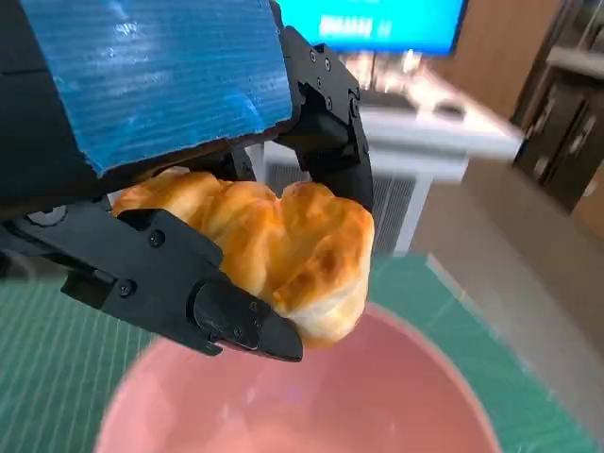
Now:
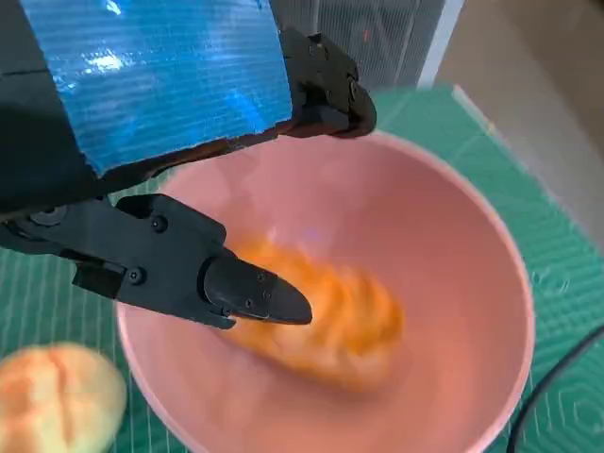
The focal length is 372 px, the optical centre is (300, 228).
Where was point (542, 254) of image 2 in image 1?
[521, 427]
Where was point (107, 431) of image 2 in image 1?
out of view
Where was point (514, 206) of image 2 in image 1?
[488, 373]
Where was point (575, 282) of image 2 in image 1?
out of view
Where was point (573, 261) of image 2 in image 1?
[553, 438]
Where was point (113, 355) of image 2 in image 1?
out of view
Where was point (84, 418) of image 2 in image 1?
out of view
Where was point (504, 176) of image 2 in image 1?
[476, 342]
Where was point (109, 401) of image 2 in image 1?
out of view
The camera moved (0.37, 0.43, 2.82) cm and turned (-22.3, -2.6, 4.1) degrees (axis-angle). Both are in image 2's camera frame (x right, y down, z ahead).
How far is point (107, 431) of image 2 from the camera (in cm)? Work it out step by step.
Same point in image 1: out of view, so can't triangulate
Estimated depth ≈ 19.5 cm
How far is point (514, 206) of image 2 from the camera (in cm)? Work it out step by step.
Same point in image 1: (488, 373)
Lens distortion: small
With the camera's turn undone = (488, 373) rotated by (22.3, 2.6, -4.1) degrees = (502, 210)
Parallax in x = 502 - 514 = -12 px
Pixels from centre = 502 - 300 = 202 px
Depth = (focal length × move right - pixels from centre × move ahead) / parallax = (372 × 0.37 - 202 × 2.82) / (-12) = (137.64 - 569.64) / (-12) = -432 / (-12) = 36.0 cm
